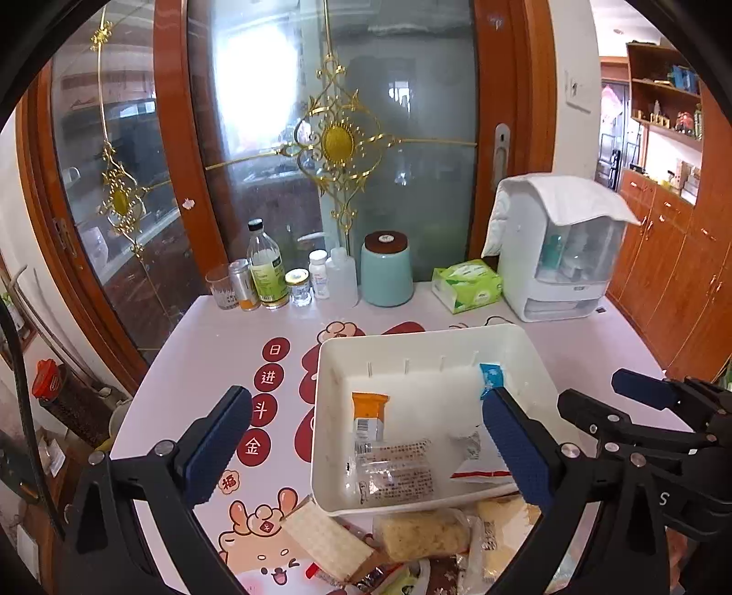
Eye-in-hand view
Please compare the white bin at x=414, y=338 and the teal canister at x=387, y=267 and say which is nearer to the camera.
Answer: white bin
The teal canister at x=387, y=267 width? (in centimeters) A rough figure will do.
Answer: 11
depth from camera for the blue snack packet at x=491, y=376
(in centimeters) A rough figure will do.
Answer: 41
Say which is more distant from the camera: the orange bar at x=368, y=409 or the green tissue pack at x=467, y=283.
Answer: green tissue pack
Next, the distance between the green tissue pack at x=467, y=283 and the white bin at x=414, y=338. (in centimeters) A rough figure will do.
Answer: 21
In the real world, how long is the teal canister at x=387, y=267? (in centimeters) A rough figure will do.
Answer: 16
